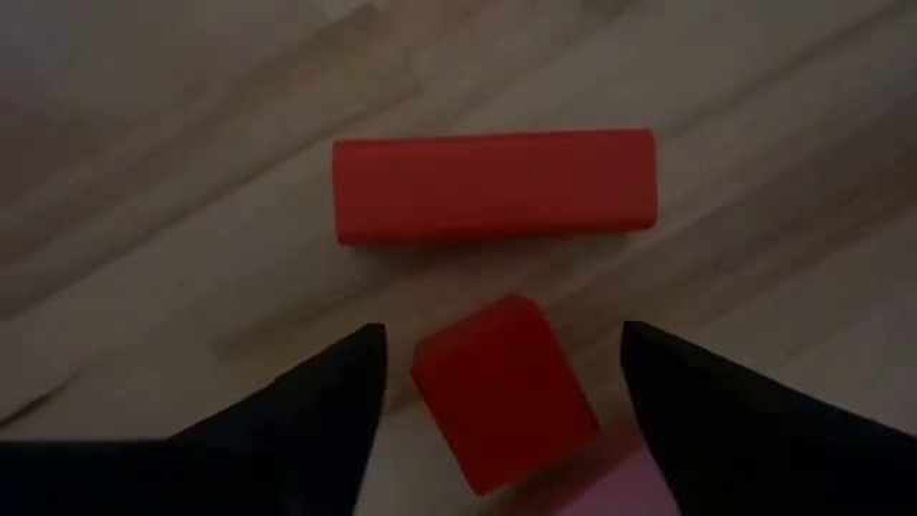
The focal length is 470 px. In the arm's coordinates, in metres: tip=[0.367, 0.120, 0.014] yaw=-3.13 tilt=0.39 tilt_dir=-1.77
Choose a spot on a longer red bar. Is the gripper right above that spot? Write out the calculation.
Longer red bar: at (496, 185)
Where the gripper would land: (504, 343)
Gap right in the image ≈ -0.002 m
Gap up in the image ≈ 0.037 m
Image right, in the arm's axes = (cos(yaw), sin(yaw)) = (cos(-3.13), sin(-3.13)) = (-1.000, -0.012)
Image up, in the arm's axes = (-sin(yaw), cos(yaw)) = (0.012, -1.000)
Move = gap right * image right + gap up * image up = -0.002 * (-1.000, -0.012) + 0.037 * (0.012, -1.000) = (0.002, -0.037) m
New position = tip + move = (0.367, 0.120) + (0.002, -0.037) = (0.369, 0.083) m
Distance to move = sqrt(0.002^2 + (-0.037)^2) = 0.037 m
Lined up (within 0.02 m)? 0.037 >= 0.02, so no
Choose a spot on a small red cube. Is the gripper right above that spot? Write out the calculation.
Small red cube: at (500, 394)
Where the gripper would land: (504, 343)
Gap right in the image ≈ -0.003 m
Gap up in the image ≈ -0.009 m
Image right, in the arm's axes = (cos(yaw), sin(yaw)) = (cos(-3.13), sin(-3.13)) = (-1.000, -0.012)
Image up, in the arm's axes = (-sin(yaw), cos(yaw)) = (0.012, -1.000)
Move = gap right * image right + gap up * image up = -0.003 * (-1.000, -0.012) + (-0.009) * (0.012, -1.000) = (0.003, 0.009) m
New position = tip + move = (0.367, 0.120) + (0.003, 0.009) = (0.370, 0.129) m
Distance to move = sqrt(0.003^2 + 0.009^2) = 0.009 m
Lined up (within 0.02 m)? 0.009 < 0.02, so yes
